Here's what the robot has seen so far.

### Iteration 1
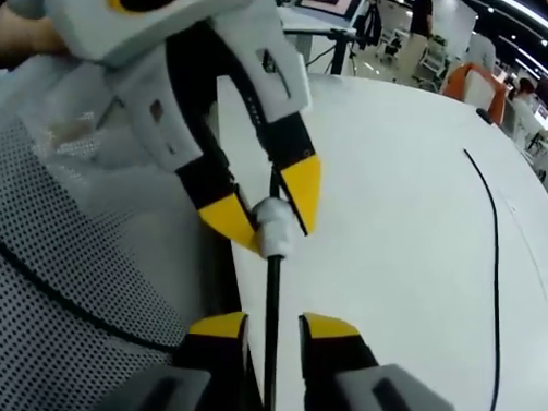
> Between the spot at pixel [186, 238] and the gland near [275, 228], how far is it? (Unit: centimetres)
14.7cm.
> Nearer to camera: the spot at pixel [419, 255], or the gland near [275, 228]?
The gland near [275, 228].
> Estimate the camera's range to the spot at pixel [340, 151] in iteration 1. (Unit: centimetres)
33.1cm.
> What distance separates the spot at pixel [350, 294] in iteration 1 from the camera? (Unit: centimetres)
20.4cm.

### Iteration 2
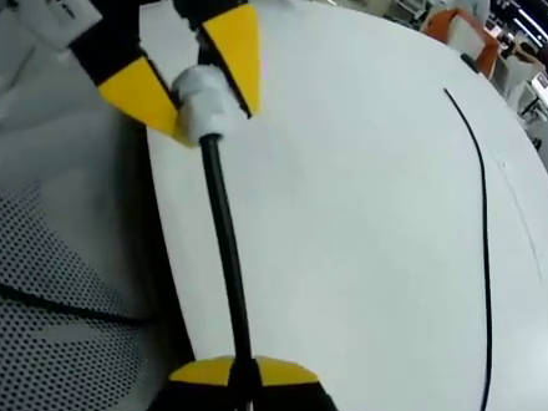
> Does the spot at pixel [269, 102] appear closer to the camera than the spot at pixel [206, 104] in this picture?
No.
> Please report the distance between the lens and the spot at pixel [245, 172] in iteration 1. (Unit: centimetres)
29.1cm.
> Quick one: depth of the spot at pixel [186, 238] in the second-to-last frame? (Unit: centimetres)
23.0cm.
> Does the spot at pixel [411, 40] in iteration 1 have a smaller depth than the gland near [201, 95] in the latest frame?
No.
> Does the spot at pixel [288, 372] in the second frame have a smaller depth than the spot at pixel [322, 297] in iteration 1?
Yes.
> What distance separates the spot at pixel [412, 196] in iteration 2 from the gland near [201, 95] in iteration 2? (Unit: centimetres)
23.4cm.
